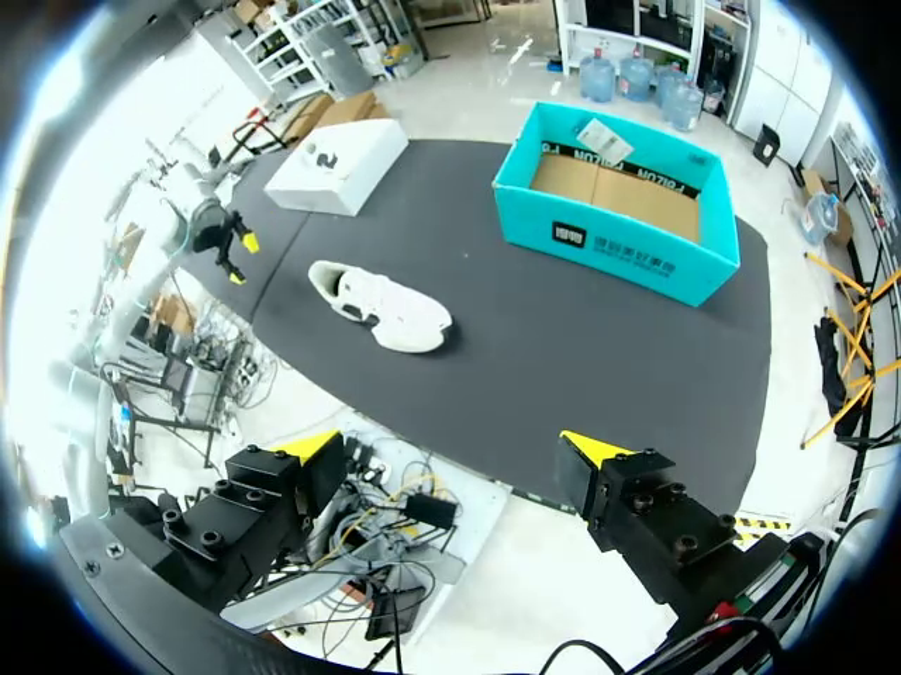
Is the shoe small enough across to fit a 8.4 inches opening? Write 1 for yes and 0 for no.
1

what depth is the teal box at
It's about 16.7 inches away.

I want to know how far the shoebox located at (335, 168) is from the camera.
It's about 29.5 inches away.

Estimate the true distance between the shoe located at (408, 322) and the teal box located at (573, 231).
Straight line: 11.9 inches.

